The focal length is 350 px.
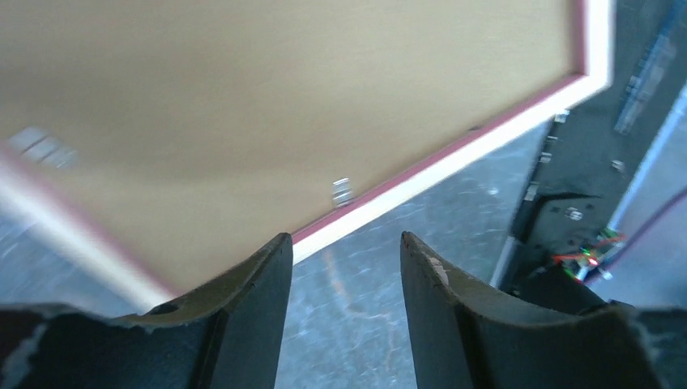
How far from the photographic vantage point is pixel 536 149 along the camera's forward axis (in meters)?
0.275

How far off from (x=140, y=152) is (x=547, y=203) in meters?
0.305

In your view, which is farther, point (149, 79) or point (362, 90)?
point (362, 90)

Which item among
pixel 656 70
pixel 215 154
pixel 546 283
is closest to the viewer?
pixel 215 154

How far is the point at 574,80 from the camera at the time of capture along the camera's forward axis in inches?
9.39

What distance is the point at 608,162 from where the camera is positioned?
0.298m

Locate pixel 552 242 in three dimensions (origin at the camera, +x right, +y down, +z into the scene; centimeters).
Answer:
(19.0, 4.4, 32.4)

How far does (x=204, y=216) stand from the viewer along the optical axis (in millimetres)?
211

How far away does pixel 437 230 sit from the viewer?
0.286m

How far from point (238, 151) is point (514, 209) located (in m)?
0.233

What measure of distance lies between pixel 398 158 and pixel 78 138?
0.180 metres

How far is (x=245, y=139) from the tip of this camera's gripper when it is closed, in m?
0.088

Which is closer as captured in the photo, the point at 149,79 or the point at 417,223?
the point at 149,79

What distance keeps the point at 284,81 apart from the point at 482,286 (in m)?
0.146

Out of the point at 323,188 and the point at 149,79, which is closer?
the point at 149,79

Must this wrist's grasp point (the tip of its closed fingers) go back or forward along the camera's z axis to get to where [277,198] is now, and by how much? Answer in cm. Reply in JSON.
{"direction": "forward", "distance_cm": 7.0}

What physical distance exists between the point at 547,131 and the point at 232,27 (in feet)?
0.765

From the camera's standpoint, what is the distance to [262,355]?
9.4 centimetres

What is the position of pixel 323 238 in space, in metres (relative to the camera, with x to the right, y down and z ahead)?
(-0.017, 0.029, 0.238)

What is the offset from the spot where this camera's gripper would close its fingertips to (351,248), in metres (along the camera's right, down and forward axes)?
(0.004, 0.022, 0.120)

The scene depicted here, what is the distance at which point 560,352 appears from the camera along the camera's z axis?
0.041 m

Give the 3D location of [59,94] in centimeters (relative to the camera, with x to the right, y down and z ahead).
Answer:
(-13.9, -4.9, 16.6)

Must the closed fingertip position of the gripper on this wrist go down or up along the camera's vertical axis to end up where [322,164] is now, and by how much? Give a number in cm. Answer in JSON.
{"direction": "up", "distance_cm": 3.8}

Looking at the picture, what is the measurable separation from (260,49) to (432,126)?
4.48 inches

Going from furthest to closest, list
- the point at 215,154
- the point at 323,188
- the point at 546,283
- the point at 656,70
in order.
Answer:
the point at 546,283 > the point at 656,70 > the point at 323,188 > the point at 215,154

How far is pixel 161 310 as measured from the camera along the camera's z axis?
7.0 cm

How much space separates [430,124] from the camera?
0.225 meters
